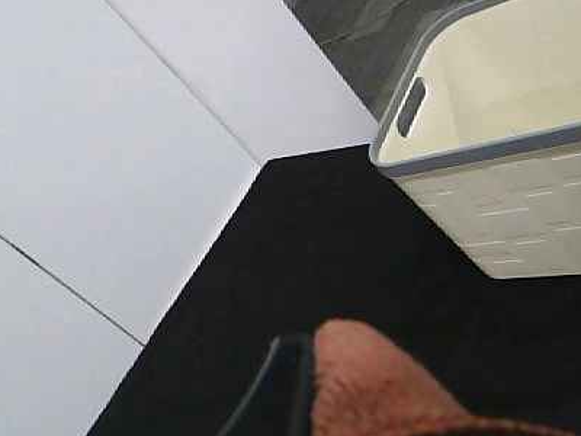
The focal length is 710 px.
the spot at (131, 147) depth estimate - 1.206 meters
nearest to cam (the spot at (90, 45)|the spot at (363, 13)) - the spot at (90, 45)
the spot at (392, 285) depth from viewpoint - 0.886 meters
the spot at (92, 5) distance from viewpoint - 1.172 meters
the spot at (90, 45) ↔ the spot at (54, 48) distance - 0.061 meters
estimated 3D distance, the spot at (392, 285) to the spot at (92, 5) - 0.683 meters
